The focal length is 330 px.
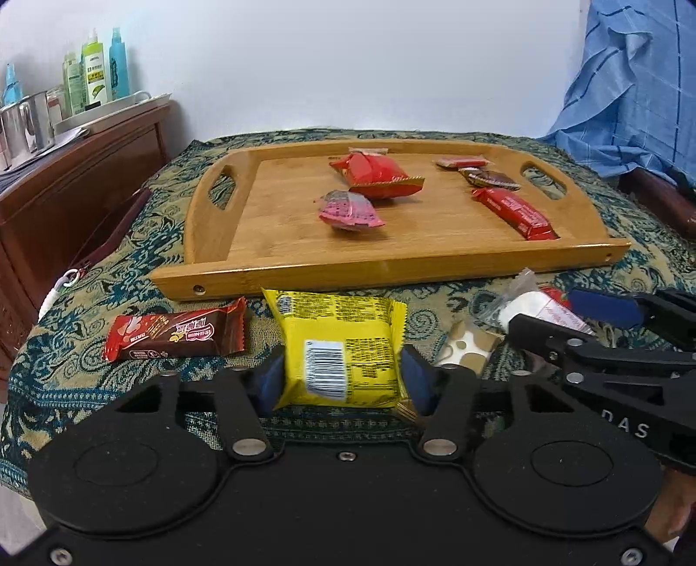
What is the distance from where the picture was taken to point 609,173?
22.56 inches

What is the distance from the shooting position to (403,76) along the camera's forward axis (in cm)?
60.6

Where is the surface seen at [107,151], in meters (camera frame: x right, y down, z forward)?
(-0.345, -0.179, 0.350)

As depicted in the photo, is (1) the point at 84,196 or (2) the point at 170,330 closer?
(2) the point at 170,330

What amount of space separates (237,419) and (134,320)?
14.7 cm

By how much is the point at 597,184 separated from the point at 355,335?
0.526 m

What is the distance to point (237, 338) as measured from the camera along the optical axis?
17.1cm

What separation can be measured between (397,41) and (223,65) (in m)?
0.374

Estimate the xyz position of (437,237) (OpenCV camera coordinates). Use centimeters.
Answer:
(7.0, -2.9, 24.0)

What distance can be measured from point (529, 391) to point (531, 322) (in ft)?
0.259

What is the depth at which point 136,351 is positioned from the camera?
16.1 centimetres

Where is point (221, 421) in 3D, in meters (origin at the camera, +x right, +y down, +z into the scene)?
(-0.030, 0.035, 0.068)

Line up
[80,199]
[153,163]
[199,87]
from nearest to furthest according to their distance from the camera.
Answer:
[80,199], [153,163], [199,87]

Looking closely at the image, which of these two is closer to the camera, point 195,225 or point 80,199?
point 195,225

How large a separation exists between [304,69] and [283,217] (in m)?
0.499

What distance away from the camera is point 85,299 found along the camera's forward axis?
0.209 m

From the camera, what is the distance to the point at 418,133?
0.571 meters

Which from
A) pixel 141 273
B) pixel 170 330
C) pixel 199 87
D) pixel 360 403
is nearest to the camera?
pixel 360 403

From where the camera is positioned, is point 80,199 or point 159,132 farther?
point 159,132

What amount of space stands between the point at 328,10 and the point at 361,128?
28.4cm

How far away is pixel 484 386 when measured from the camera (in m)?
0.087

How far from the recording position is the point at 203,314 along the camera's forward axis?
0.175 m

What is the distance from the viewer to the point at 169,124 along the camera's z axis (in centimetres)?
61.0
